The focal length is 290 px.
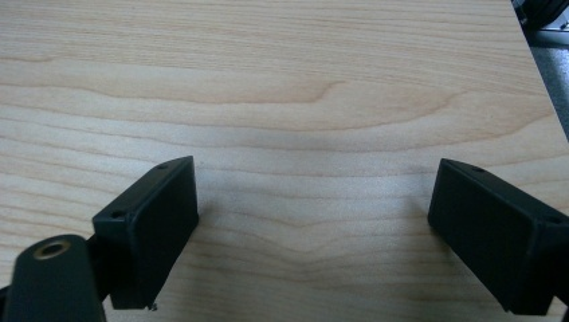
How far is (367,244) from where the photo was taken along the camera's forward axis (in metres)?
0.099

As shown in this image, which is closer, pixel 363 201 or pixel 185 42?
pixel 363 201

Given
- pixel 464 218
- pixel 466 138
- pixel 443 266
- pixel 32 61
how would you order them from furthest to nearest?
pixel 32 61, pixel 466 138, pixel 443 266, pixel 464 218

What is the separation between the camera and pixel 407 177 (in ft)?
0.358

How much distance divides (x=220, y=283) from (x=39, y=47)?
14.5 cm

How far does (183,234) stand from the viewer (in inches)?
3.16

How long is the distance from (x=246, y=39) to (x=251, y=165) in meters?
0.068

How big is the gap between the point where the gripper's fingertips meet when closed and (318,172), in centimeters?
0.5

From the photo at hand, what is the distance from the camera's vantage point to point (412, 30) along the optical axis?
0.470 ft

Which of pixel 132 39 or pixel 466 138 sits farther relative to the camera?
pixel 132 39

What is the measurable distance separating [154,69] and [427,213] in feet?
0.426

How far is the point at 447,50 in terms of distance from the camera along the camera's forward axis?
0.137 meters

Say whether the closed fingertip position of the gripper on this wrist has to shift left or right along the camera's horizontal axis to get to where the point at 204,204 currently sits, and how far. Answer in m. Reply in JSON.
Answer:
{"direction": "left", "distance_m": 0.038}

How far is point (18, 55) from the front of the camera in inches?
5.48

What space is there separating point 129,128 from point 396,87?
11.5 centimetres

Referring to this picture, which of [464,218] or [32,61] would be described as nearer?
[464,218]

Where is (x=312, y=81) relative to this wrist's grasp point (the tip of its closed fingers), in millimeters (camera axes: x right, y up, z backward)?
(4, 42, -17)

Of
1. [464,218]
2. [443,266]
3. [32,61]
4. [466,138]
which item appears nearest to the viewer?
[464,218]

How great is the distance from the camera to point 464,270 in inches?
3.73

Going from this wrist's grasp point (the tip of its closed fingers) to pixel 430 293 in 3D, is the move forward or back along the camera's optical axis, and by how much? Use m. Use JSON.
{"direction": "back", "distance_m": 0.020}

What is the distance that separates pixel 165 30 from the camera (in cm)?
14.5

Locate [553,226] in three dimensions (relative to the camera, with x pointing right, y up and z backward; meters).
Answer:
(0.051, -0.012, -0.055)

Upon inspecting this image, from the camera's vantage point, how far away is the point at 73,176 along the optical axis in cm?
11.1

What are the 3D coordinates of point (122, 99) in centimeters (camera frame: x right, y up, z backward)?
(-7.0, 2.6, -12.6)

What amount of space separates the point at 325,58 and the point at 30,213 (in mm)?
133

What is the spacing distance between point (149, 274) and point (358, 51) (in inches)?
4.89

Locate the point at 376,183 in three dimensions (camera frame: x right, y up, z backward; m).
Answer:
(0.034, -0.008, -0.108)
